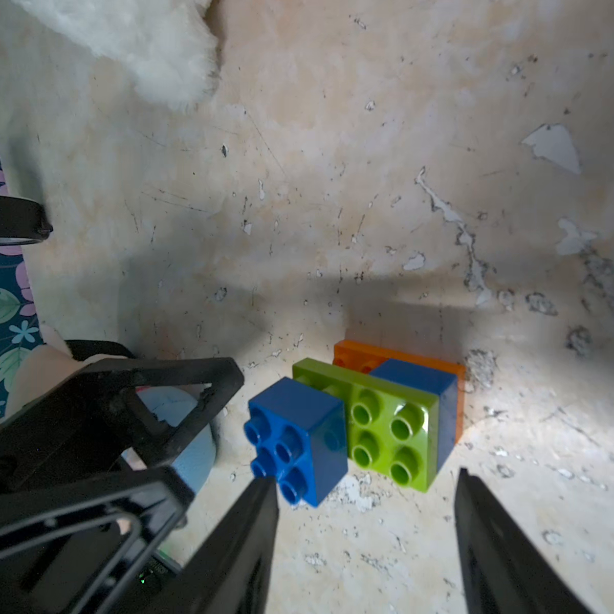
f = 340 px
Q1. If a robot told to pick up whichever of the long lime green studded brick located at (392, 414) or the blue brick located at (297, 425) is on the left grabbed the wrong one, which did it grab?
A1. the long lime green studded brick

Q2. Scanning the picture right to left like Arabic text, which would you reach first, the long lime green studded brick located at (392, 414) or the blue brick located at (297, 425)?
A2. the long lime green studded brick

